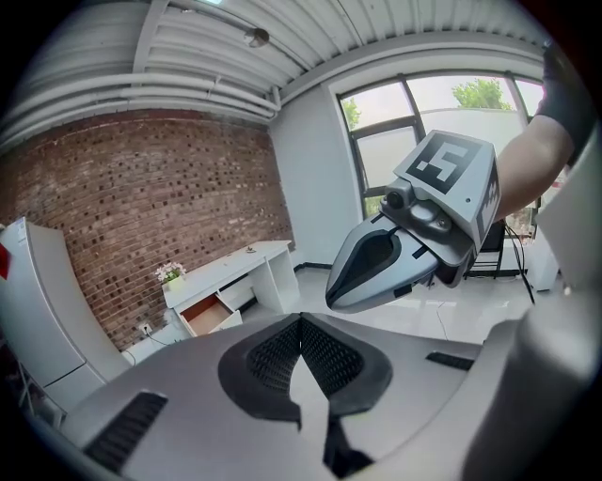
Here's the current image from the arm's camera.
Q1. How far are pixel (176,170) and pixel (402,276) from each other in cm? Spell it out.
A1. One hundred eighty-six centimetres

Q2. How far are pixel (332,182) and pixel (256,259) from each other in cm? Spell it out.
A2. One hundred forty-two centimetres

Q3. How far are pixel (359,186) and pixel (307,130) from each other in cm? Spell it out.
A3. One hundred twelve centimetres

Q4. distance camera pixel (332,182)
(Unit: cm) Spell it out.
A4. One hundred eighty-five centimetres

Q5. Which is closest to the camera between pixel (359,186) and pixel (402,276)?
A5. Pixel (402,276)

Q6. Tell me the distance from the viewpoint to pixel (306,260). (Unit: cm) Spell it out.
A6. Two hundred fifty-nine centimetres

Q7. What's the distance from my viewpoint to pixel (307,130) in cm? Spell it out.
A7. One hundred seventy-five centimetres

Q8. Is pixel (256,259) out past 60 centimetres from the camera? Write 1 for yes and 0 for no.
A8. 1

